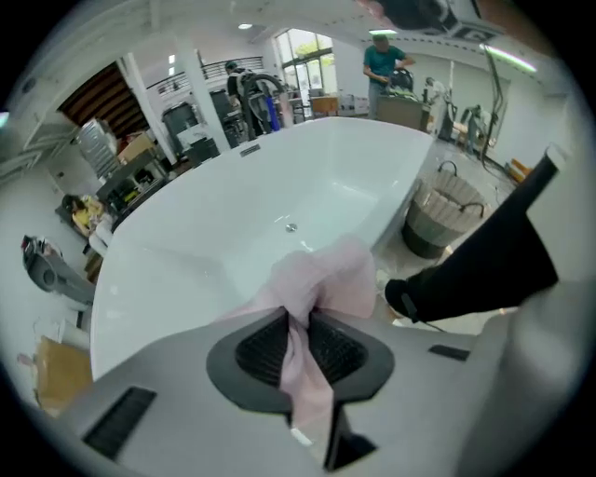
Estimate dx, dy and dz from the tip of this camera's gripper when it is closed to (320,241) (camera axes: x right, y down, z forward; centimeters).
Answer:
(12.5, -3.9, 65.1)

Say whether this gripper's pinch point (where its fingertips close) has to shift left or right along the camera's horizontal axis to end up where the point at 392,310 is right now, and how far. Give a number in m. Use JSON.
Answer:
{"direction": "right", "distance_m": 0.462}

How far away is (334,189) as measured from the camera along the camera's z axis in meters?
1.012

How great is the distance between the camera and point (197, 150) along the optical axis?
485mm

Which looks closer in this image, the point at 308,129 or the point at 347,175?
the point at 308,129

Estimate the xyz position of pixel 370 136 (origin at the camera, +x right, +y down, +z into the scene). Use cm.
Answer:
(48.2, -67.2, 74.2)

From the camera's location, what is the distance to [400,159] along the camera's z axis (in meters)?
0.678

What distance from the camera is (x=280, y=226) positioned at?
864 mm

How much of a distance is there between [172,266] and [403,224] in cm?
135.2

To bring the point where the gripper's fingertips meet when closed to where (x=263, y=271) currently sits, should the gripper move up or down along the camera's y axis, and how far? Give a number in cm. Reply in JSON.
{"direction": "down", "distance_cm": 11.4}

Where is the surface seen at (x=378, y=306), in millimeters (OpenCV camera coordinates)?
(406, 336, 602)

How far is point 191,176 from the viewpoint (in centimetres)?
50.2

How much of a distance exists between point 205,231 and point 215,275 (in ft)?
0.782

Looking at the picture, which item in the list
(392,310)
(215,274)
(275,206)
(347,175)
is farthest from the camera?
(347,175)

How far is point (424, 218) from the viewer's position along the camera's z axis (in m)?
0.561

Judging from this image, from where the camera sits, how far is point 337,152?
0.943 meters

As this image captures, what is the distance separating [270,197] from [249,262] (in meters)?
0.388

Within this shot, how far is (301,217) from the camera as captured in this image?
88.9 centimetres

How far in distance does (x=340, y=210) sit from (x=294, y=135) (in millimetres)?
537

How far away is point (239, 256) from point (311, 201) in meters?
0.591

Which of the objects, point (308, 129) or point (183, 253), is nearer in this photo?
point (183, 253)

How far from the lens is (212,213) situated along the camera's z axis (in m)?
0.632

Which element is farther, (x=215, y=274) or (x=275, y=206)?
(x=275, y=206)

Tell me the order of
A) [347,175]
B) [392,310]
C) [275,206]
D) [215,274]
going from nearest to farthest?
[392,310]
[215,274]
[275,206]
[347,175]

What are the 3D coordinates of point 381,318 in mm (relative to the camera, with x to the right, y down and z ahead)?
(409, 382, 569)

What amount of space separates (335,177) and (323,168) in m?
0.136

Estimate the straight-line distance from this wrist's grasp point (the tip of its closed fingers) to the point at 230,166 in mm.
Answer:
702
